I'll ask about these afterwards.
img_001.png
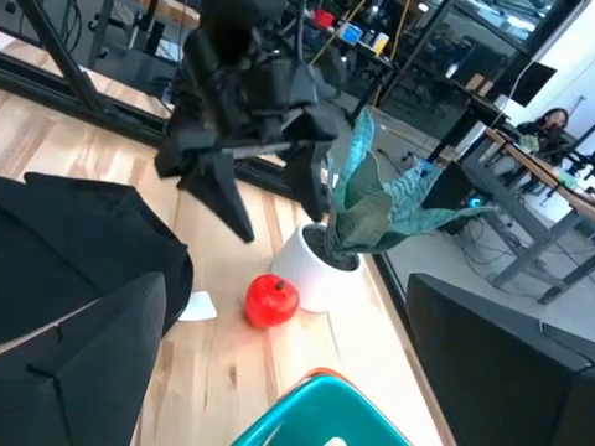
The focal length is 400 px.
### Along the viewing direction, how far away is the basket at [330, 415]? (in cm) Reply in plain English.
As far as I can tell, the basket at [330, 415] is 32.5cm from the camera.

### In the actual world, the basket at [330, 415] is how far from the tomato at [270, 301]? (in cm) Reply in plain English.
The Euclidean distance from the basket at [330, 415] to the tomato at [270, 301] measures 12.9cm.

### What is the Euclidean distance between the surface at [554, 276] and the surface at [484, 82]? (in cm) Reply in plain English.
The real-world distance between the surface at [554, 276] and the surface at [484, 82] is approximately 187.6cm.

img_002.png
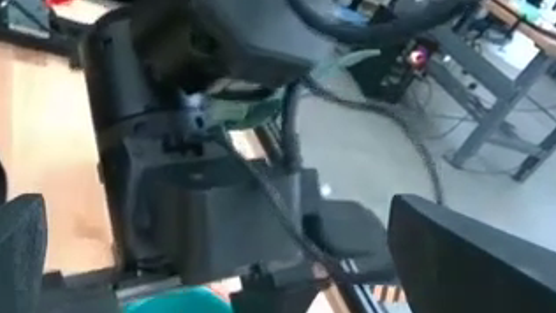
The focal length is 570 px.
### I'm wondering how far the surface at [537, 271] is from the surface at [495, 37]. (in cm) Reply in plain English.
The distance separating the surface at [495, 37] and the surface at [537, 271] is roughly 384.6cm.

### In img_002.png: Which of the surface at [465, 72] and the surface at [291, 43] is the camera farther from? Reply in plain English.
Comparing the surface at [291, 43] and the surface at [465, 72], the more distant object is the surface at [465, 72].

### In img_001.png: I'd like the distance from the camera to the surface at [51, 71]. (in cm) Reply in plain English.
As far as I can tell, the surface at [51, 71] is 61.0cm from the camera.

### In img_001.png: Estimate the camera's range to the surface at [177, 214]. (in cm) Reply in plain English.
From where the picture was taken, the surface at [177, 214] is about 51.8cm away.

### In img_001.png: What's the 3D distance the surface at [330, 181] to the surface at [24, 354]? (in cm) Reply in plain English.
The distance from the surface at [330, 181] to the surface at [24, 354] is 41.0cm.

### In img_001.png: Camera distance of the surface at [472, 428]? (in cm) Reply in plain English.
The range from the camera to the surface at [472, 428] is 8.6cm.

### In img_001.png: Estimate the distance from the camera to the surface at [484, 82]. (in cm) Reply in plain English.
The z-distance from the camera to the surface at [484, 82] is 398.7cm.

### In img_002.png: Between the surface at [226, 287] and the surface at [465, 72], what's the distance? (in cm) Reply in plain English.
The Euclidean distance from the surface at [226, 287] to the surface at [465, 72] measures 338.4cm.

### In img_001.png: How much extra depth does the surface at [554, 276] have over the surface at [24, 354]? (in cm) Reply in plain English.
From the camera, the surface at [554, 276] is more distant than the surface at [24, 354] by 338.0cm.

